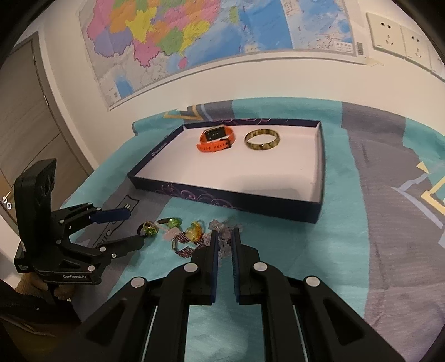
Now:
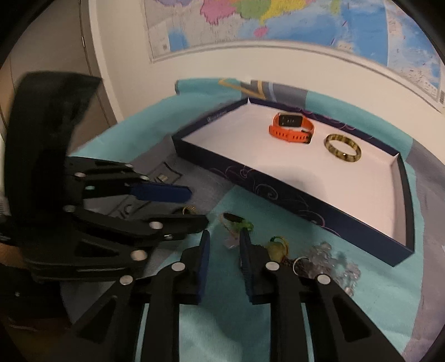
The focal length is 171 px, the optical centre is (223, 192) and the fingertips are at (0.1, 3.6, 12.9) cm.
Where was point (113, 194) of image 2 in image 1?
[84, 226]
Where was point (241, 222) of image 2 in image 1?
[169, 222]
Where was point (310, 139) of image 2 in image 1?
[230, 143]
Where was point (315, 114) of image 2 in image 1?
[235, 120]
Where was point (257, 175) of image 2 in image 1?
[179, 186]
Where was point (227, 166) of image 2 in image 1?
[161, 185]
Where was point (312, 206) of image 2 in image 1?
[220, 196]
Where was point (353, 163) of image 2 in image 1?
[272, 149]
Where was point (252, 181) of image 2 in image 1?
[177, 190]
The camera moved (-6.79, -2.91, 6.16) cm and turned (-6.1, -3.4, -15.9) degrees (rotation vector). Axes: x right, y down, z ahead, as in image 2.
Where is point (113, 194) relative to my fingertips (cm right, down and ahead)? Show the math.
Match in image 1: (84, 226)
Lens distortion: too large to triangulate
Depth ≈ 12.9 cm
Right of the camera ≈ -9.8 cm
Down from the camera ≈ 0.1 cm
Offset = (right, down, depth) − fingertips = (-9.8, 0.1, 12.9) − (0.1, 3.6, 12.9) = (-9.9, -3.5, 0.0) cm
Between the fingers? no
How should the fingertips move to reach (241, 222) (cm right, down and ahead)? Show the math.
Match in image 1: (169, 222)
Lens distortion: small
With the camera's turn undone = (169, 222) rotated by (6.1, 3.4, 15.9) degrees = (177, 189)
Disparity in x = 177 − 241 = -64 px
Pixels from centre = 177 − 223 = -46 px
Depth = (focal length × move right − pixels from centre × move ahead) / disparity = (171 × (-6.79) − (-46) × 6.16) / (-64) = (-1161.09 − (-283.36)) / (-64) = -877.73 / (-64) = 13.7 cm
Right of the camera = (x − centre x) × depth / focal length = (241 − 223) × 13.7 / 171 = 1.4 cm
Down from the camera = (y − centre y) × depth / focal length = (222 − 192) × 13.7 / 171 = 2.4 cm
Offset = (right, down, depth) − fingertips = (1.4, 2.4, 13.7) − (0.1, 3.6, 12.9) = (1.3, -1.2, 0.8) cm
Between the fingers? maybe
